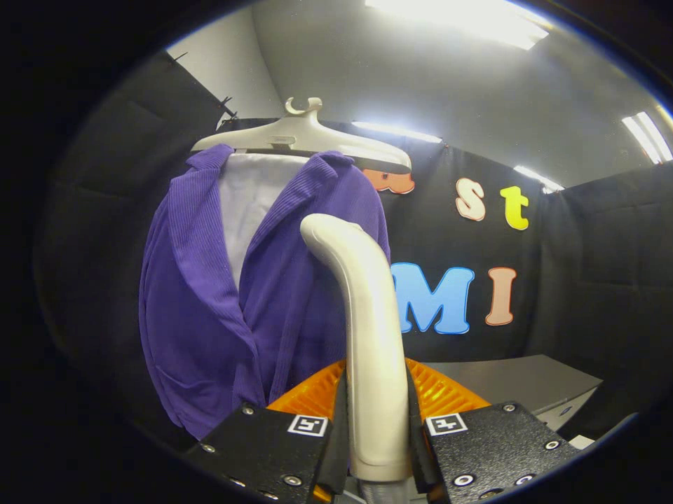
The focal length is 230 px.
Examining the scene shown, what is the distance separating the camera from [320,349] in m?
0.235

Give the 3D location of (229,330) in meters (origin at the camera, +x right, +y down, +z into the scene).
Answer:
(-0.118, 0.092, 0.214)

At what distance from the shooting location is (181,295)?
0.222 meters

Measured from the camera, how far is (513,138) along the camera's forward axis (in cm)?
179.6

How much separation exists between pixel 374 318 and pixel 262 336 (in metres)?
0.167

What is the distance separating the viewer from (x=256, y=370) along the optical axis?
0.208 m

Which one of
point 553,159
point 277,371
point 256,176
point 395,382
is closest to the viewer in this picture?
point 395,382

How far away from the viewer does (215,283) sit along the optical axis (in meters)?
0.234

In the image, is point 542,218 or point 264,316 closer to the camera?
point 264,316

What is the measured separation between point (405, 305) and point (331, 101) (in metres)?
2.688

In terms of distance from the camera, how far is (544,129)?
137.1cm

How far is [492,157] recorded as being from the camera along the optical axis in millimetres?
2309

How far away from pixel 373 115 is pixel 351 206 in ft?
9.064

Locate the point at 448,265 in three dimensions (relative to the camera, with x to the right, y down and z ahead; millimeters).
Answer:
(427, 59, 807)

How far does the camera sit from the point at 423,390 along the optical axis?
8.3 cm

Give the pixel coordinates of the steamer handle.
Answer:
(362, 308)

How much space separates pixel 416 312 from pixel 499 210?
0.694 metres

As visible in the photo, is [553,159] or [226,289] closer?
[226,289]
